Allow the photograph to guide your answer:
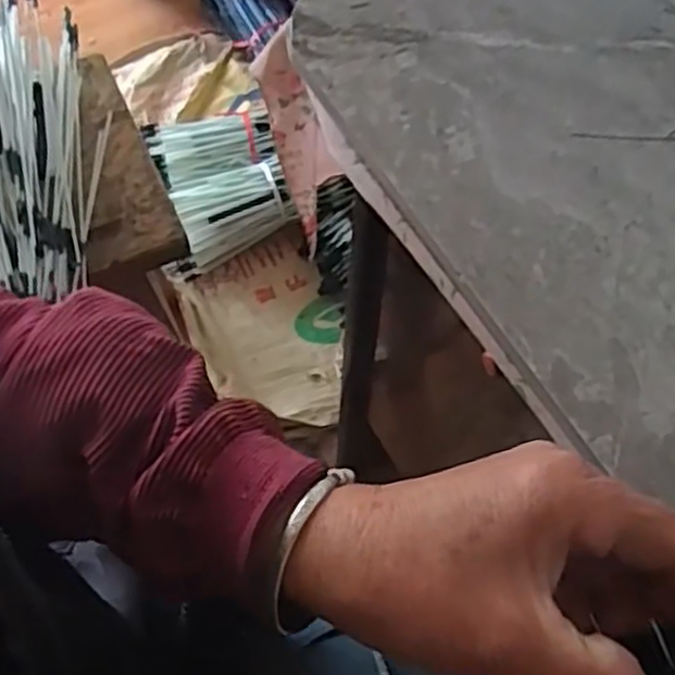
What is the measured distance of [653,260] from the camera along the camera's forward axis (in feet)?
1.237

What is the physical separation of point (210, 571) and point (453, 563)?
7.6 cm

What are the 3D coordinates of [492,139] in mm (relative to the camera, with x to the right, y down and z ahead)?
(74, -92, 408)

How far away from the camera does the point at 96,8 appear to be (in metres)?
1.527

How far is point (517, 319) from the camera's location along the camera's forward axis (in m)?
0.360

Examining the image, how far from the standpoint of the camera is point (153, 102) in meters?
1.424

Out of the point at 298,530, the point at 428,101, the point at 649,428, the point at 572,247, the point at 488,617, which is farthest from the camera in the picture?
the point at 428,101

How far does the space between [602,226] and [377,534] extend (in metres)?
0.223

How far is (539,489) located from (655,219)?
0.695ft

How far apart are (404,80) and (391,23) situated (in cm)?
3.8

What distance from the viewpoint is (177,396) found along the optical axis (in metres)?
0.249

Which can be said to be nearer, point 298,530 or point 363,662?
point 298,530

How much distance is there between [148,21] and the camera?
1508 mm

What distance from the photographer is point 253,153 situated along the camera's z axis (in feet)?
4.191

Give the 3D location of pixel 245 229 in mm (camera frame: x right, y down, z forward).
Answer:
(-141, -152, 1223)

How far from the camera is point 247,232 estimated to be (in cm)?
122.6

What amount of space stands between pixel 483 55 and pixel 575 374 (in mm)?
180

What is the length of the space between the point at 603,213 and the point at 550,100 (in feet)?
0.223

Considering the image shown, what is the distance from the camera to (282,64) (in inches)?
18.86

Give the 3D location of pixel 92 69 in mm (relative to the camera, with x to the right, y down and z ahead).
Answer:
(-234, -247, 790)

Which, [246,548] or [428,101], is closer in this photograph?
[246,548]

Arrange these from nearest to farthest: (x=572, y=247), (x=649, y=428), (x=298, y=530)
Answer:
(x=298, y=530), (x=649, y=428), (x=572, y=247)

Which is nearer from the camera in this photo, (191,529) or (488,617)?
(488,617)
